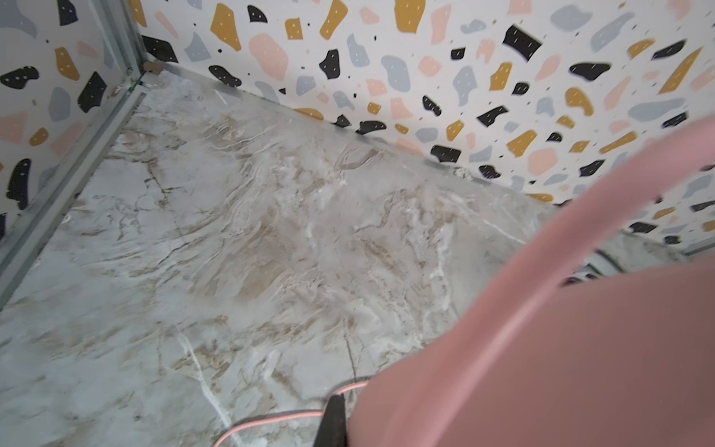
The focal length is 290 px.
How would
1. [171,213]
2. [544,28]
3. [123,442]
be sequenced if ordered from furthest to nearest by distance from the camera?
[544,28] → [171,213] → [123,442]

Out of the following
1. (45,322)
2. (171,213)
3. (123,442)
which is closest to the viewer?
(123,442)

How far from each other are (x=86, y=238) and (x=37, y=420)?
6.45 inches

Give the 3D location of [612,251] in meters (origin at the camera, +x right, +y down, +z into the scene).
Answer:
(0.519, 0.054, 0.584)

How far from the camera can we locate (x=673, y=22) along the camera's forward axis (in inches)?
14.47

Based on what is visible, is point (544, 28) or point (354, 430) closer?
point (354, 430)

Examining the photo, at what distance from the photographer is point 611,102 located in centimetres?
45.0

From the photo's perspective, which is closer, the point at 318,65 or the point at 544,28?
the point at 544,28

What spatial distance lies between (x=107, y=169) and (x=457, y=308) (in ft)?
1.59

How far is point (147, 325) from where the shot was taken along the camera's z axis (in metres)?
0.29

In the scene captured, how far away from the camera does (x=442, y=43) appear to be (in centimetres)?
41.5

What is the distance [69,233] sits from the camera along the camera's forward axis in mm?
316

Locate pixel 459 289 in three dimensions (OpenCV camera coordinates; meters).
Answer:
(0.154, 0.094, 0.430)

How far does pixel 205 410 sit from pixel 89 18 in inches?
18.81

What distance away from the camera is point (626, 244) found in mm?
610

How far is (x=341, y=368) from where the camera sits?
0.33 metres

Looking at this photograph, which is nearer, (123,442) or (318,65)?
(123,442)

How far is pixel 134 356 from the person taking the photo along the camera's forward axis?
280 millimetres

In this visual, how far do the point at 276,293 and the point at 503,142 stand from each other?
45.4 cm

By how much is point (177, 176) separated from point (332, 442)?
400mm

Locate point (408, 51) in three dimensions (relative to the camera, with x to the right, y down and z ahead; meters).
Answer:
(0.072, -0.224, 0.428)

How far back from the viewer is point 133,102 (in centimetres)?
42.4

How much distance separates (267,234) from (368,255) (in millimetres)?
140
